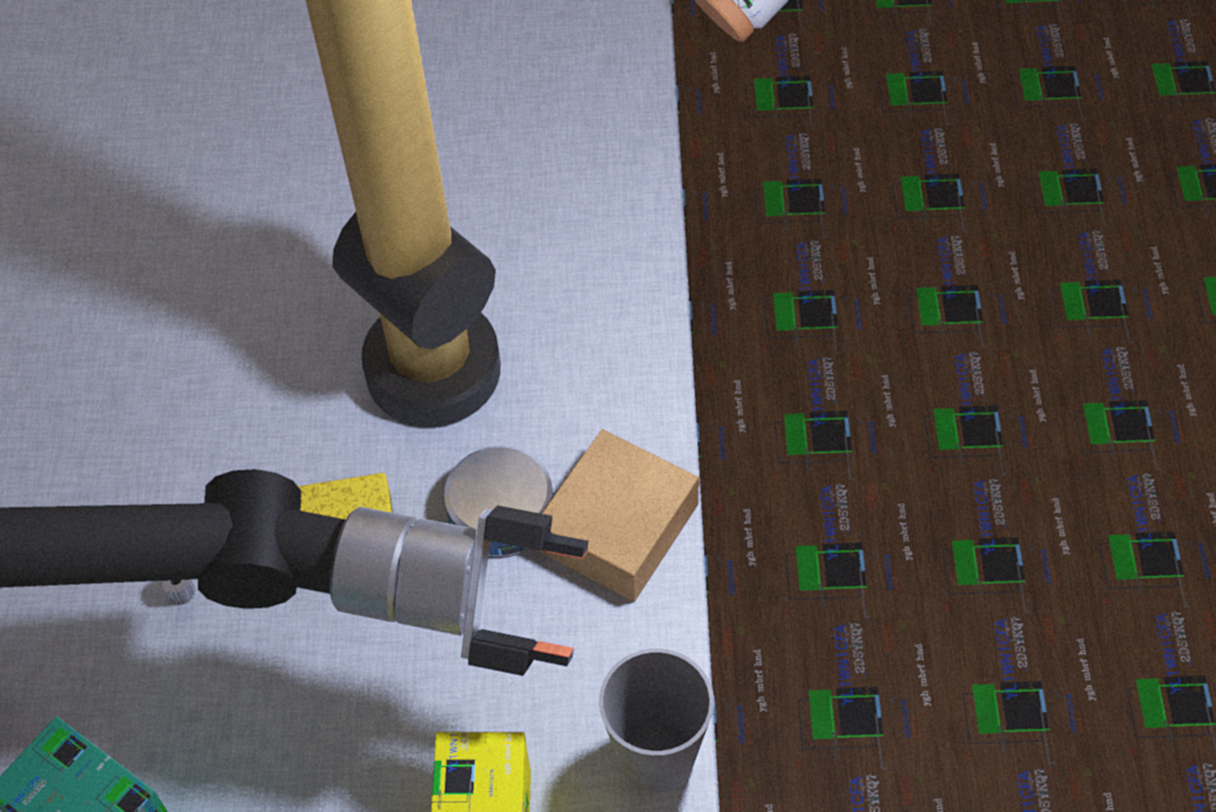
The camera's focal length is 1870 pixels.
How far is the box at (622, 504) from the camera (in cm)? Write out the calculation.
True span ≈ 10.8 cm
Edge pixels: (585, 576), (649, 453)
Span in the image = √((649 - 585)² + (576 - 453)²) = 139 px
Distance from the camera = focal length × true span / span in the image = 1870 × 10.8 / 139 = 145.3 cm
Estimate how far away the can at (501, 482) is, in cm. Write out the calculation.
True span ≈ 8.2 cm
Edge pixels: (444, 496), (547, 472)
Span in the image = √((547 - 444)² + (496 - 472)²) = 106 px
Distance from the camera = focal length × true span / span in the image = 1870 × 8.2 / 106 = 144.7 cm
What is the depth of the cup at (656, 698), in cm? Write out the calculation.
True span ≈ 10.1 cm
Edge pixels: (628, 779), (674, 651)
Span in the image = √((674 - 628)² + (779 - 651)²) = 136 px
Distance from the camera = focal length × true span / span in the image = 1870 × 10.1 / 136 = 138.9 cm
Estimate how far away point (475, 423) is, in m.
1.535
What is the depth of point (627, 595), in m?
1.440
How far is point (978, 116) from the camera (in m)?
2.742
